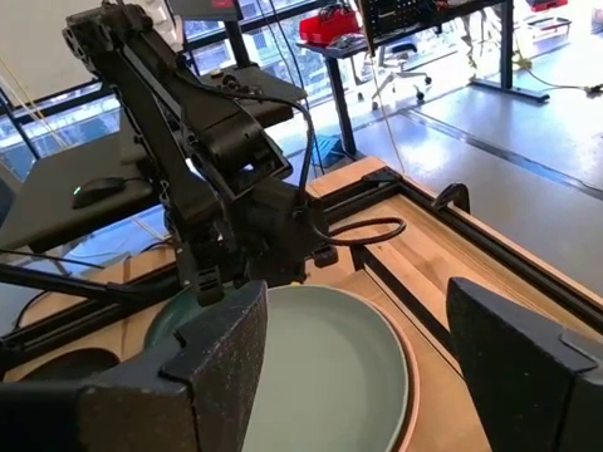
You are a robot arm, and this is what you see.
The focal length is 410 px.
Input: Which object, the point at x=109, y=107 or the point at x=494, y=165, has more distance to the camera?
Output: the point at x=109, y=107
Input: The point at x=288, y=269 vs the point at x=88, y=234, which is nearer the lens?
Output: the point at x=288, y=269
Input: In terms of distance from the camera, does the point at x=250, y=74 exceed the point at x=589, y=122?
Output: no
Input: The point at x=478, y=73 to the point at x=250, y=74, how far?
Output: 3.12 metres
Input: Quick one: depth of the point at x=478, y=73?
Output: 3.60 metres
